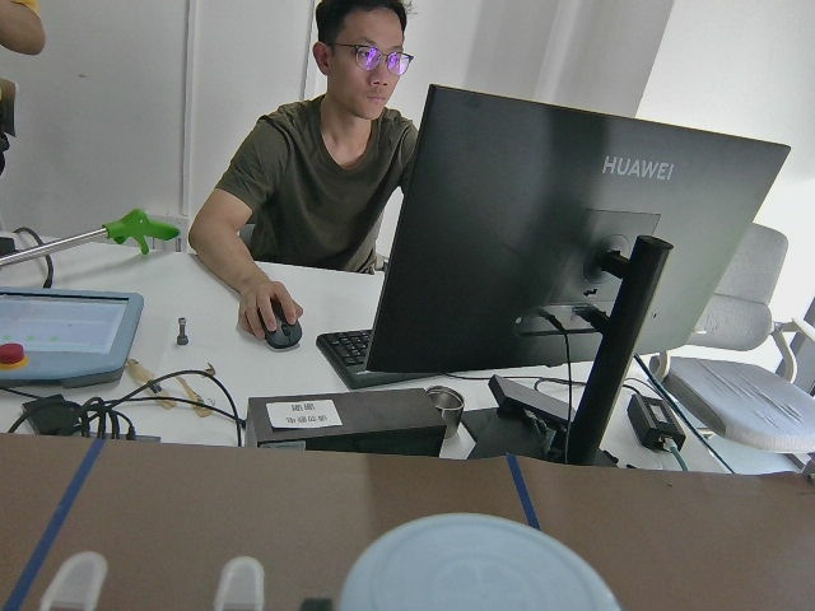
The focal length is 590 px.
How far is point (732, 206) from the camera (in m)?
0.750
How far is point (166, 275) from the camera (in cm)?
107.5
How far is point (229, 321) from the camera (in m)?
0.969
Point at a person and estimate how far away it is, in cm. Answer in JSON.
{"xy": [320, 178], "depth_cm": 134.6}
